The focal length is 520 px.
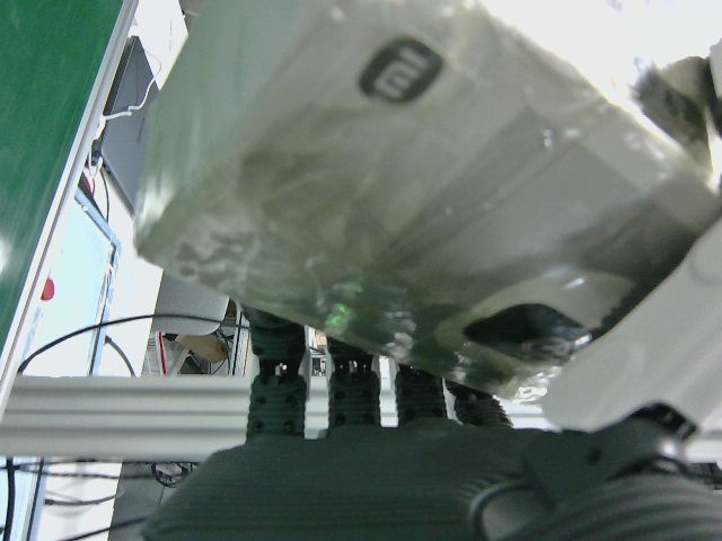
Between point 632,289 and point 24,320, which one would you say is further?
point 24,320

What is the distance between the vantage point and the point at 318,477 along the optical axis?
0.083 metres

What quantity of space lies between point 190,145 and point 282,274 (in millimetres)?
27

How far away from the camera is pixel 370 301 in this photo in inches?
3.97

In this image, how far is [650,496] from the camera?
62 millimetres

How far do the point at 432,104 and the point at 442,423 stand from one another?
0.062m

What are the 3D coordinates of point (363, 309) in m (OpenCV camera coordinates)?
(0.000, 0.007, 0.103)

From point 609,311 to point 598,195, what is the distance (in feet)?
0.101

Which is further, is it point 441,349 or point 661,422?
point 441,349

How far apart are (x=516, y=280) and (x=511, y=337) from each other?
0.018m

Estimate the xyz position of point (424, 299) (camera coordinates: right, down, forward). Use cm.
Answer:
(1.2, 0.5, 10.0)

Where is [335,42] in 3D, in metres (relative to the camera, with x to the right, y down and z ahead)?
(-0.003, -0.028, 0.063)

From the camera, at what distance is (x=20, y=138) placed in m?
0.310

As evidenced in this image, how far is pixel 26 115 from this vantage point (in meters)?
0.317

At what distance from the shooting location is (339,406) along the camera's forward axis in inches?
5.87

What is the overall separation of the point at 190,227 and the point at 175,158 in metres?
0.012

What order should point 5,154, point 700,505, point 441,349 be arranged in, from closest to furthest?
point 700,505 < point 441,349 < point 5,154

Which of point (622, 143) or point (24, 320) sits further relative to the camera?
point (24, 320)

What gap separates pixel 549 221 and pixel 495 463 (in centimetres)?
3.9

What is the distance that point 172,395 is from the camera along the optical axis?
45.4 cm

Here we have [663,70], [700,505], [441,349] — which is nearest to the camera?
[700,505]

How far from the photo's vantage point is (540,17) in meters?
0.068

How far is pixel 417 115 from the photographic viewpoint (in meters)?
0.070
